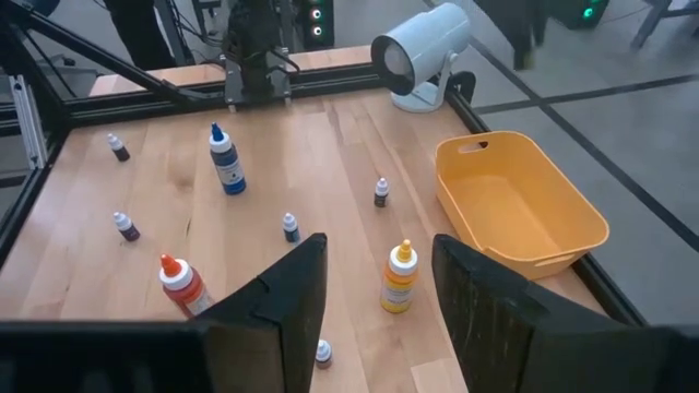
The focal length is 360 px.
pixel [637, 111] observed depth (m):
2.110
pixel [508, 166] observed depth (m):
0.527
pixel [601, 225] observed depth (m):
0.394
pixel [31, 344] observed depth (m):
0.036
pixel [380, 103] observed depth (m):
0.699
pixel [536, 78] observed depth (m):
2.415
